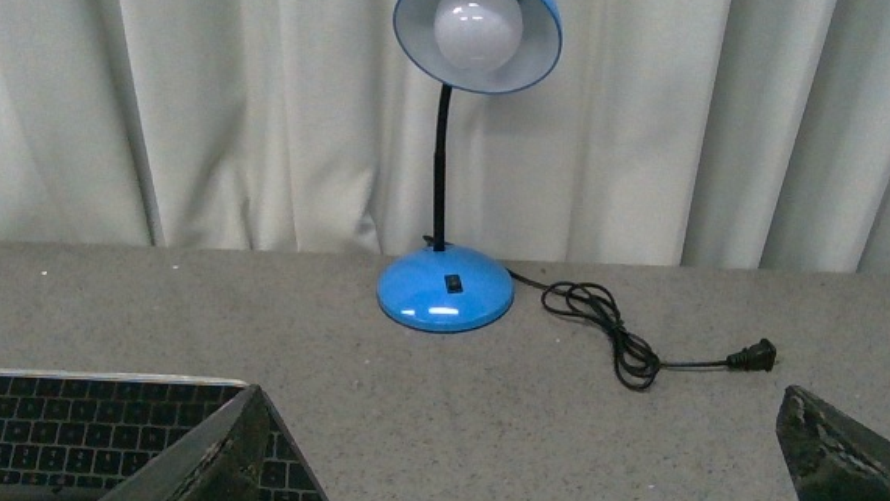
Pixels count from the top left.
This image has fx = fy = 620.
### Fingertips: closer than 0.15 meters to the blue desk lamp? Write 1 for yes and 0 for no.
0

